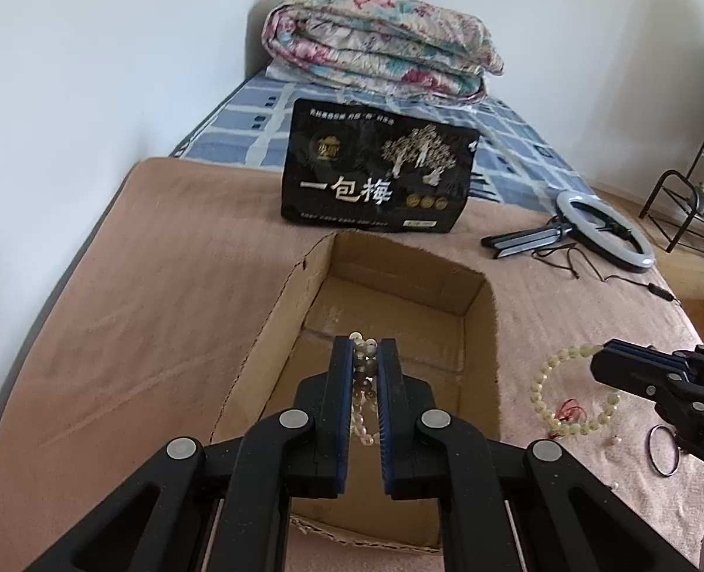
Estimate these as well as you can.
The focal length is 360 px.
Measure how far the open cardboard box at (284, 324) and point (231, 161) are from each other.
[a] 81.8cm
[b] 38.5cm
[b] 38.5cm

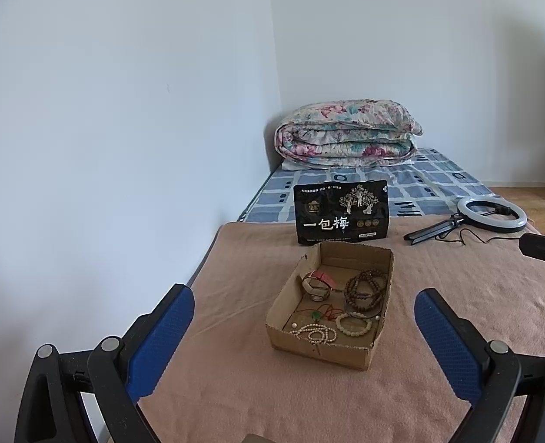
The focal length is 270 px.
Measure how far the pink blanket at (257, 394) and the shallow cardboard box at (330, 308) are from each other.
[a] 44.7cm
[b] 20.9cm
[b] 20.9cm

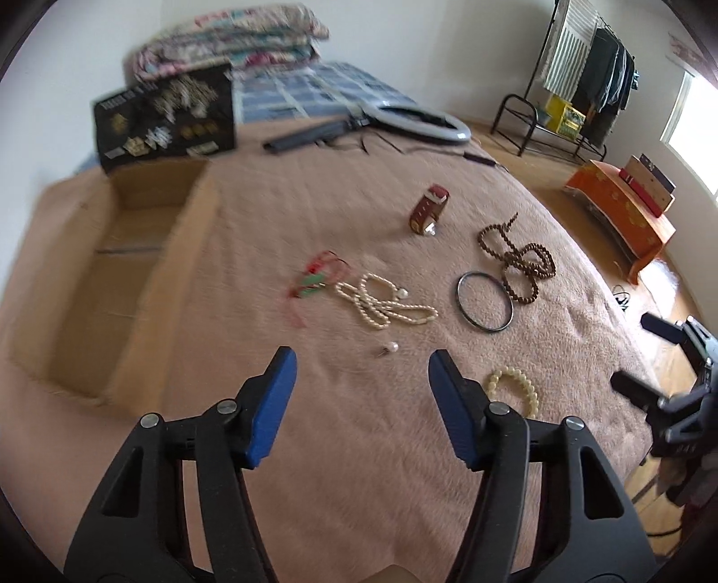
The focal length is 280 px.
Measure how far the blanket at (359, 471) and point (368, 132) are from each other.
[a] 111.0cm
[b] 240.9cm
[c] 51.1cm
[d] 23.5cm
[c] 51.1cm

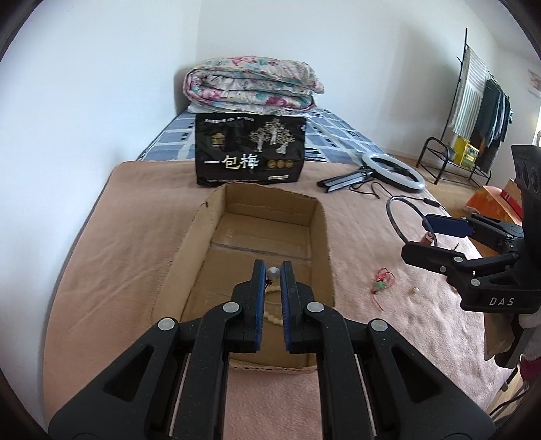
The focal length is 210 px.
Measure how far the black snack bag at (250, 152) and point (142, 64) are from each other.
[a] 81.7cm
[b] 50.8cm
[b] 50.8cm

